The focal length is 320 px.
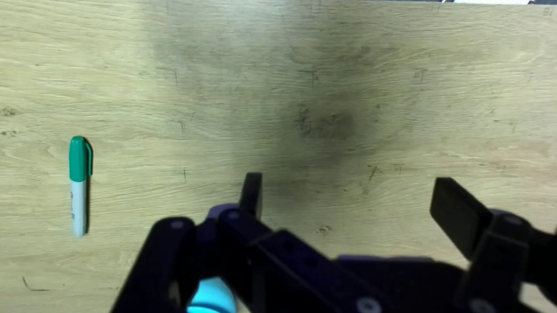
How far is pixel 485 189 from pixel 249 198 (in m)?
0.42

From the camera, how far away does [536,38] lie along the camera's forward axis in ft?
1.16

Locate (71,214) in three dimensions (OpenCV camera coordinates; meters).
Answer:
(-0.268, 0.074, 0.408)

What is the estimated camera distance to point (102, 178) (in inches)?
15.36

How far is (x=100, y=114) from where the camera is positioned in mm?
358

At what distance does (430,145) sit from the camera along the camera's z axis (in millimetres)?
400

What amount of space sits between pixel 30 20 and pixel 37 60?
3.9cm

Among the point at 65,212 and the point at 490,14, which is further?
the point at 65,212

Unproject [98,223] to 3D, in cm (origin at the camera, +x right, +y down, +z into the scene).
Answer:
(-23.7, 8.6, 41.6)

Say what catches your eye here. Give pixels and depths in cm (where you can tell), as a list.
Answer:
- bowl [213,296]
- marker [78,187]: 37.3 cm

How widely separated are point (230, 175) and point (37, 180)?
231mm

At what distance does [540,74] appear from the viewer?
14.58 inches

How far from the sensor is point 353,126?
38.3 centimetres

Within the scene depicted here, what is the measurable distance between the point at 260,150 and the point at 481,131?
0.28 meters

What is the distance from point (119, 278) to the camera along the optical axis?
456 millimetres

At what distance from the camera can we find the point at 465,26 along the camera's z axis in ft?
1.12

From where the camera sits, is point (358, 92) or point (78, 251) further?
point (78, 251)
